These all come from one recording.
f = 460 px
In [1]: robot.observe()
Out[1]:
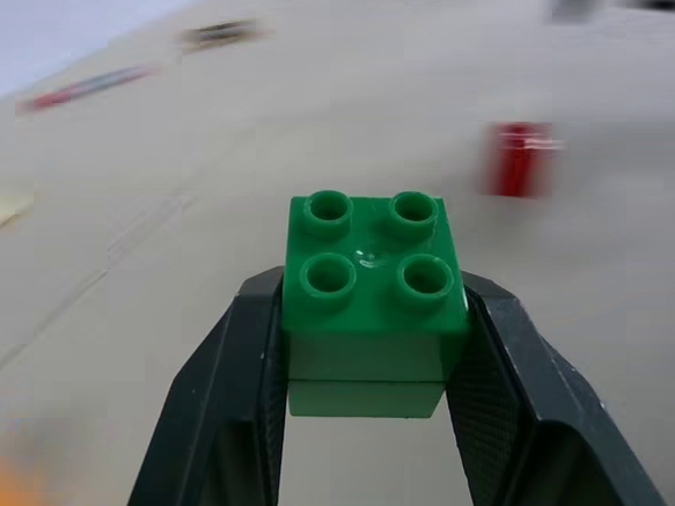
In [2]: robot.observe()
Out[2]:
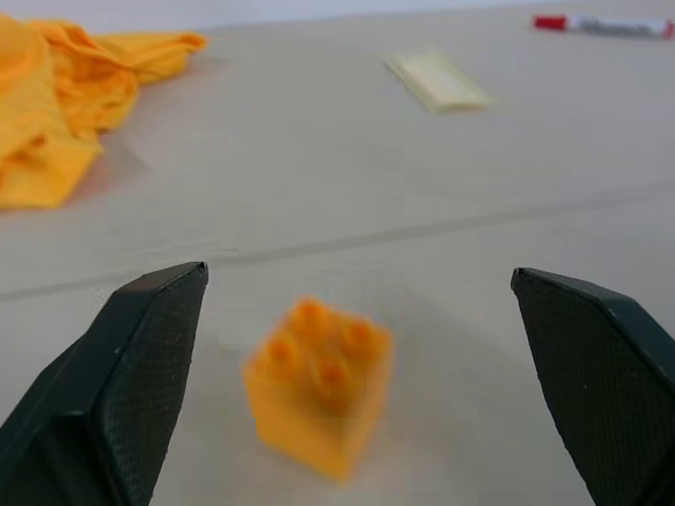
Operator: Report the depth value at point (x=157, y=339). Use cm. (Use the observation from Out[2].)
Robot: 7.1 centimeters
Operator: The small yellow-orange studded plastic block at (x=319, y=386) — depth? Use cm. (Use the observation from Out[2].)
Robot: 13.3 centimeters
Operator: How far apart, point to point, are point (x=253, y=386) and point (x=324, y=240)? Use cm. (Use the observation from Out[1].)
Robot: 3.3 centimeters
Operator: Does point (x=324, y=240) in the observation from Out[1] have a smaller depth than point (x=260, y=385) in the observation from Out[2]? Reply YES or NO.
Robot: YES
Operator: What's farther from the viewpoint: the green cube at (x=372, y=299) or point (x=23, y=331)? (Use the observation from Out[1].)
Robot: Point (x=23, y=331)
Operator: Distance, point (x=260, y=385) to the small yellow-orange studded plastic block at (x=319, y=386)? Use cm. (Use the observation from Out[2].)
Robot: 1.8 centimeters
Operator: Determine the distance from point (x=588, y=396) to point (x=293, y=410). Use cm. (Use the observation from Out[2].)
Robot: 8.3 centimeters
